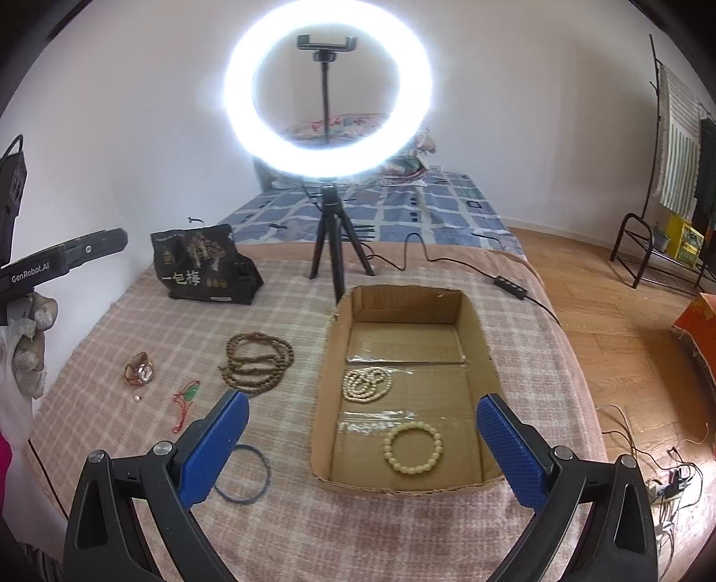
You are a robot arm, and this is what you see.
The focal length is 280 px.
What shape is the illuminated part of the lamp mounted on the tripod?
The illuminated part of the lamp is shaped like a ring.
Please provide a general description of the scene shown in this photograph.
The photograph shows a room in which a checked cloth is spread over a surface holding beaded jewellery, an open cardboard box, a black bag and a lit lamp on a tripod. Two gripper jaws with blue pads extend into the foreground. A wooden floor, a dark rack and several cables are visible on the right.
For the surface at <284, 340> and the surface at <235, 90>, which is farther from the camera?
The surface at <284, 340> is further.
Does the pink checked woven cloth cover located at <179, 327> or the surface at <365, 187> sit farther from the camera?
the surface at <365, 187>
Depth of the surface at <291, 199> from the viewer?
That's 102.1 cm.
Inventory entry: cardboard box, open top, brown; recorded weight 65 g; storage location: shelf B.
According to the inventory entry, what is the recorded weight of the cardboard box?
The recorded weight of the cardboard box is 65 g.
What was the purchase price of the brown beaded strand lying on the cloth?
The photograph cannot show that.
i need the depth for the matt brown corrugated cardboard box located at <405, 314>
Close to 39.9 cm.
